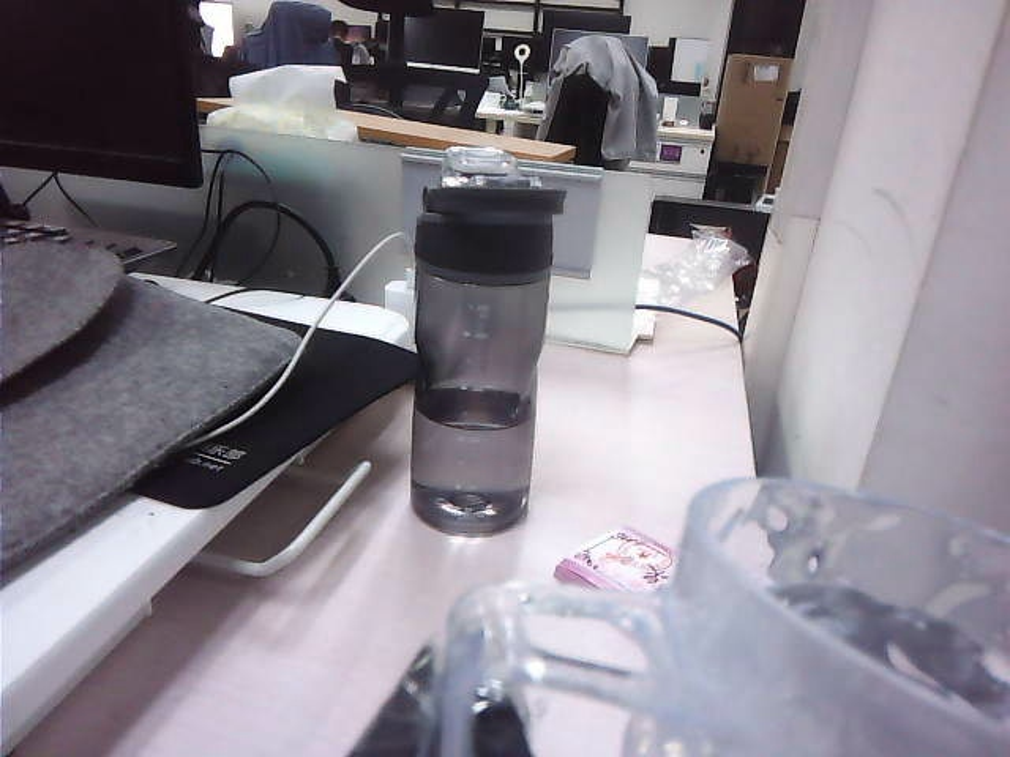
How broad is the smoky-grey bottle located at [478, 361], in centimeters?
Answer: 6.4 cm
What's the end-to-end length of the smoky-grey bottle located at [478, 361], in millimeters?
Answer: 193 mm
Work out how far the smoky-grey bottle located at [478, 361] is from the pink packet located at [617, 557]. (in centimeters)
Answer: 12.8 cm
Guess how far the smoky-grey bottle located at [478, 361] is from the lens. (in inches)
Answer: 14.3 in
